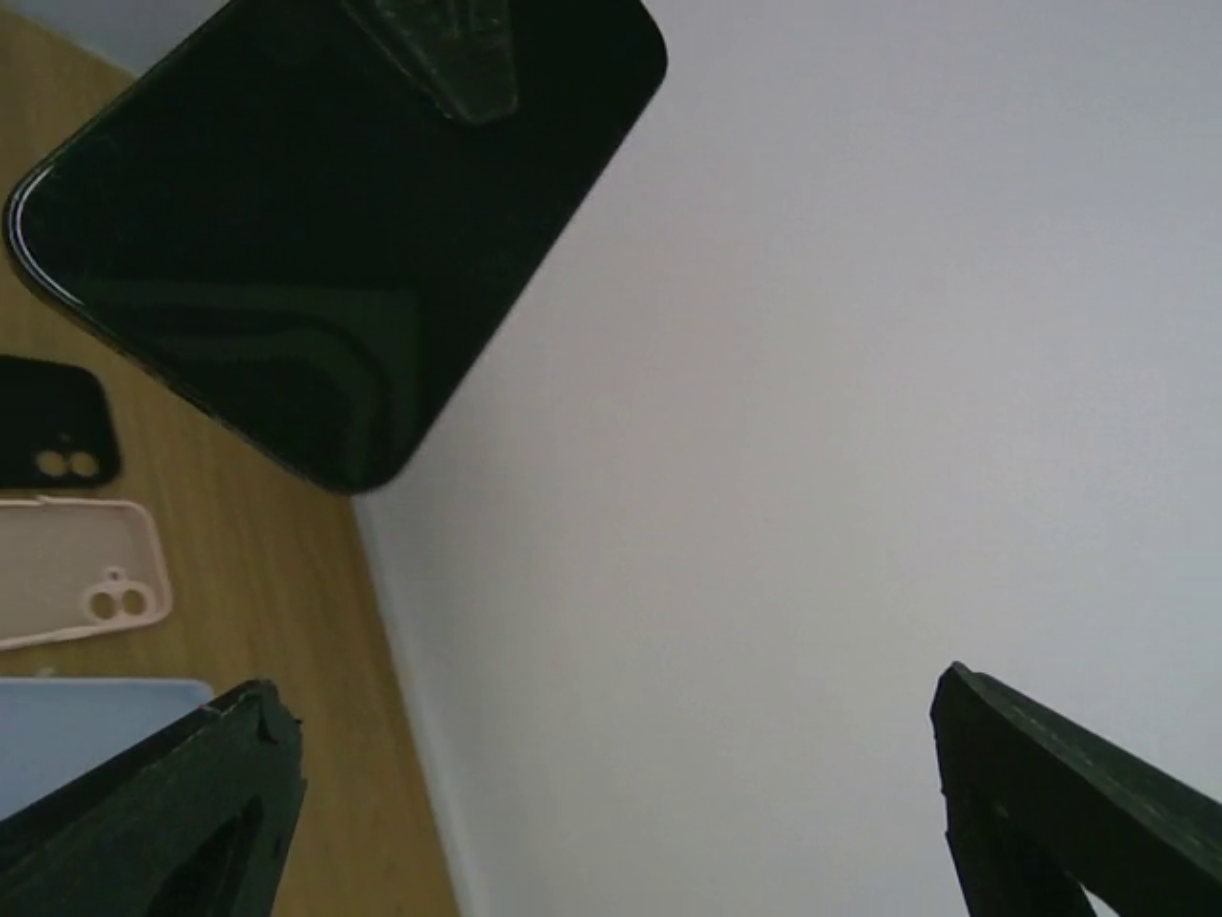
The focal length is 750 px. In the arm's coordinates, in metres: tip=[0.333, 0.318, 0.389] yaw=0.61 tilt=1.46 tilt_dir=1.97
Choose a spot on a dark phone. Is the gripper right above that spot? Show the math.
Dark phone: at (308, 247)
Going straight down, the gripper lands: left of the image
Error right in the image ≈ -0.055 m (measured in the arm's xy plane; from this camera angle, the point appears right of the landing spot)
Error up in the image ≈ 0.070 m
Image right, in the arm's axes = (cos(yaw), sin(yaw)) = (cos(0.61), sin(0.61)) = (0.820, 0.573)
Image up, in the arm's axes = (-sin(yaw), cos(yaw)) = (-0.573, 0.820)
Move = error right × image right + error up × image up = -0.055 × (0.820, 0.573) + 0.070 × (-0.573, 0.820) = (-0.085, 0.026) m
Target = tip + move = (0.333, 0.318) + (-0.085, 0.026) = (0.248, 0.344) m
Length of the move = √((-0.085)² + 0.026²) = 0.089 m
Lined up (within 0.02 m)? 0.089 ≥ 0.02, so no
